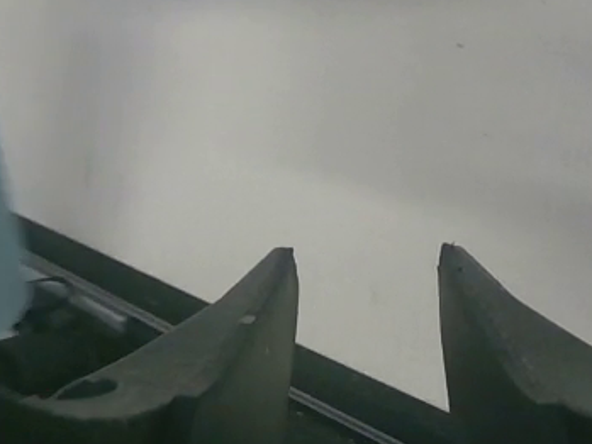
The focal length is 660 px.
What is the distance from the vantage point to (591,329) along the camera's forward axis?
0.868 ft

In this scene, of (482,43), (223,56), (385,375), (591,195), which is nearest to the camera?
(591,195)

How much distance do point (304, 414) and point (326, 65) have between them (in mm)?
191

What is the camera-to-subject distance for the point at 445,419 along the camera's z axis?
31.6 centimetres

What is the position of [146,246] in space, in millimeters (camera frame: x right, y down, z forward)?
(-98, 16, 459)

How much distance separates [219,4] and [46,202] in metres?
0.24

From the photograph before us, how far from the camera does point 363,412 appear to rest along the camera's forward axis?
348 millimetres

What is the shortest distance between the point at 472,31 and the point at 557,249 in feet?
0.34

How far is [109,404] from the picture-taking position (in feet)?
0.23

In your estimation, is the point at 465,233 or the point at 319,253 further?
the point at 319,253

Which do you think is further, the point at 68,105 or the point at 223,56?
the point at 68,105

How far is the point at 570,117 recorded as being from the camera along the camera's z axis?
10.30 inches

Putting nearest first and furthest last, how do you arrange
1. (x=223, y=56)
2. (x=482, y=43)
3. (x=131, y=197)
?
(x=482, y=43)
(x=223, y=56)
(x=131, y=197)

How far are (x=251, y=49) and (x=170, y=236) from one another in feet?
0.45

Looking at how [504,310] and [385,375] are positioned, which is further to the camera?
[385,375]

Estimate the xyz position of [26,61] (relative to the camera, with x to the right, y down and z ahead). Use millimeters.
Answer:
(-213, -129, 547)

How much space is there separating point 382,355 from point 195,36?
222mm

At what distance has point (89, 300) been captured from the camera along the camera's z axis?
0.51 meters

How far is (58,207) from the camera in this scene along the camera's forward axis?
1.741 feet

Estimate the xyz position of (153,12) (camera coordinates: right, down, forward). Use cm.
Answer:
(-9.1, -13.6, 43.5)

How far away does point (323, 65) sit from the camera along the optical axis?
346 mm

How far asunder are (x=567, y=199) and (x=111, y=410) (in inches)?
9.47

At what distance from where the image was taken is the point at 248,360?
0.305 feet
